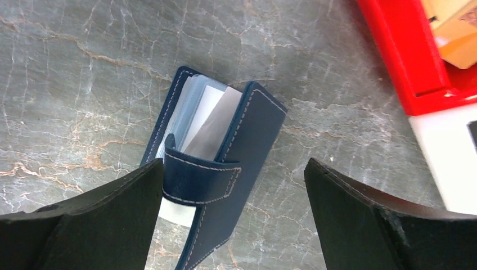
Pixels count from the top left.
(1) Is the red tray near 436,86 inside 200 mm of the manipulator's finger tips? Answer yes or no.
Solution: yes
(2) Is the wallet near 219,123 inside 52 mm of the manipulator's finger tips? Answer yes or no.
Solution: yes
